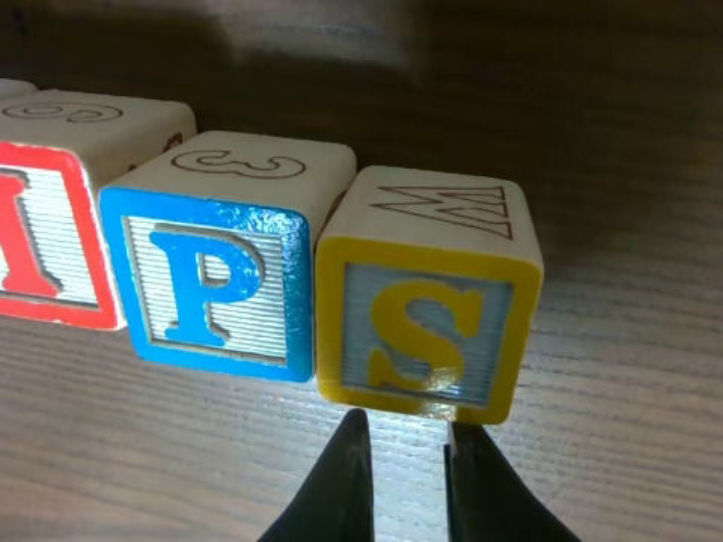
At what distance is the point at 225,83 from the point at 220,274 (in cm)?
3.9

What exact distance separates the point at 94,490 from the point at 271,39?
0.491 ft

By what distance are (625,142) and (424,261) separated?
45 millimetres

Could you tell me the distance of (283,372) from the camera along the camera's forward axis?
75 millimetres

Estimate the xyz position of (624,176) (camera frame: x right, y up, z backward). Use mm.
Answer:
(45, 16, -81)

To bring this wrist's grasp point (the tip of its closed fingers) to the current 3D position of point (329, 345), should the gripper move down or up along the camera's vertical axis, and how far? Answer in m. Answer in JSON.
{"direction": "up", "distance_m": 0.024}

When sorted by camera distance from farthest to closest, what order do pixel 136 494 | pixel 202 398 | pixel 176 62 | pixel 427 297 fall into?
pixel 136 494, pixel 202 398, pixel 176 62, pixel 427 297

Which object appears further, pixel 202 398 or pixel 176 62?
pixel 202 398

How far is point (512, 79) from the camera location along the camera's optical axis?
0.077 m

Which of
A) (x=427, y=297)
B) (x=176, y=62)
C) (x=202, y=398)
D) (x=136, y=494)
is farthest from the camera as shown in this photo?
(x=136, y=494)

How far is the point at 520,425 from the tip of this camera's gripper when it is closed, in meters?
0.036

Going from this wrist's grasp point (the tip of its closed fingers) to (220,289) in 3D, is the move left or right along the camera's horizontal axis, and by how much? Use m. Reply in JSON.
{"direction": "left", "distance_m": 0.025}

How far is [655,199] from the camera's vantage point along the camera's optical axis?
82 millimetres

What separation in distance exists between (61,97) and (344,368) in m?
0.068

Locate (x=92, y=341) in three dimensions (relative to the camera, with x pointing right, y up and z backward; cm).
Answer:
(-6.7, -1.7, -12.6)

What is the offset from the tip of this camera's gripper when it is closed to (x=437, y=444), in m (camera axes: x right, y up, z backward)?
(0.013, -0.009, -0.026)

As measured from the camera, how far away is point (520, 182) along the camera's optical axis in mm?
85

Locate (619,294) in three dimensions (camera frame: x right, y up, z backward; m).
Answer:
(0.050, -0.005, -0.091)

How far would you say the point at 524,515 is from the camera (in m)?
0.056

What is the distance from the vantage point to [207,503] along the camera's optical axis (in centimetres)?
15.1

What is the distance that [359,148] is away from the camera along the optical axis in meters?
0.088

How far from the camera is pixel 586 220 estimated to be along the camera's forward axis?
0.086 metres

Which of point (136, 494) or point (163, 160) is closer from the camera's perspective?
point (163, 160)

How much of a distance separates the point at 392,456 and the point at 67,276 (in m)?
0.086

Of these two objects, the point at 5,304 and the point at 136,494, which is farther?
the point at 136,494

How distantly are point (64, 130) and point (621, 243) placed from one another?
0.092 metres

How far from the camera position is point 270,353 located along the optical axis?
73mm
